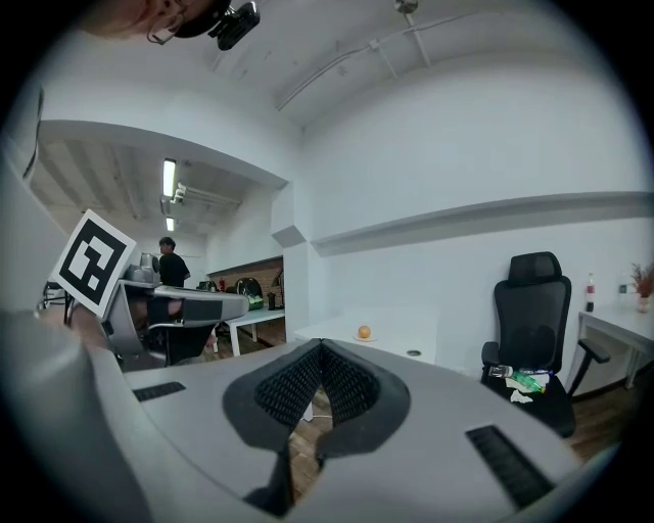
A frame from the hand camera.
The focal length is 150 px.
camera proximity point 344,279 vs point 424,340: Point 424,340.
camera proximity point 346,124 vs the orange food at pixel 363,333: The orange food at pixel 363,333.
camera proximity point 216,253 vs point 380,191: Point 380,191.
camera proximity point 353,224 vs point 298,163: Point 353,224.
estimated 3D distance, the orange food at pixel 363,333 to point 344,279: 0.68 meters.
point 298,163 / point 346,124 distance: 0.71 meters.
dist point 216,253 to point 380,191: 4.84 meters.
